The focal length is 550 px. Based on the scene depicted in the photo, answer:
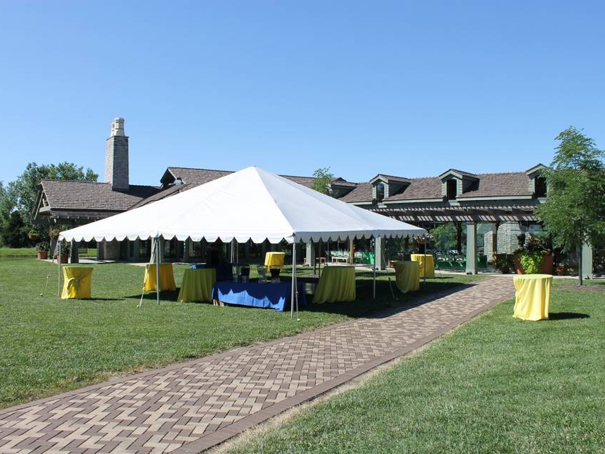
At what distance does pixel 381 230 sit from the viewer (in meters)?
15.2

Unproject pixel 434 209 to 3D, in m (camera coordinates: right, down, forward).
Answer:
(6.05, -0.80, 25.17)

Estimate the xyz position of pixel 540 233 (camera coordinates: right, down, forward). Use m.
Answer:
(11.66, 0.30, 26.82)

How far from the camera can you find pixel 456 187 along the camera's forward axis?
96.3 ft

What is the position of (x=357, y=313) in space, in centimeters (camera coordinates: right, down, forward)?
(123, 193, 1222)

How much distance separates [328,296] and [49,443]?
386 inches

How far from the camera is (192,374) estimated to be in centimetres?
699

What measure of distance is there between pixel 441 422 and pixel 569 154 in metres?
13.9

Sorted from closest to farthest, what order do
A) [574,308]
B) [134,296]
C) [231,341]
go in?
[231,341] → [574,308] → [134,296]

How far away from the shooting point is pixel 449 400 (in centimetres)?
557

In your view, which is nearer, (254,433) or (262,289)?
(254,433)

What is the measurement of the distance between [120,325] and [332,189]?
2387cm

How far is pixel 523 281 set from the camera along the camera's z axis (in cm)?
1099

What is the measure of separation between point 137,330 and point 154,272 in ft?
22.2

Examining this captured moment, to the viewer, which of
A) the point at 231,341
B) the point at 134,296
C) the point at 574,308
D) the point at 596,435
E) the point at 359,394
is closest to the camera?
the point at 596,435

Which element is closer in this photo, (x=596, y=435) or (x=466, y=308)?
(x=596, y=435)

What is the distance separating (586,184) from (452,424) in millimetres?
13258

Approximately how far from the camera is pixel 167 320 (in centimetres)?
1083

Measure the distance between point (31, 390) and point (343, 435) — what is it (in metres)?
3.68

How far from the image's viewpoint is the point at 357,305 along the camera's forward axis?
13.5 meters

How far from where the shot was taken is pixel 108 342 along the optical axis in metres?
8.68

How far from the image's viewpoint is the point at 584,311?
38.5 feet
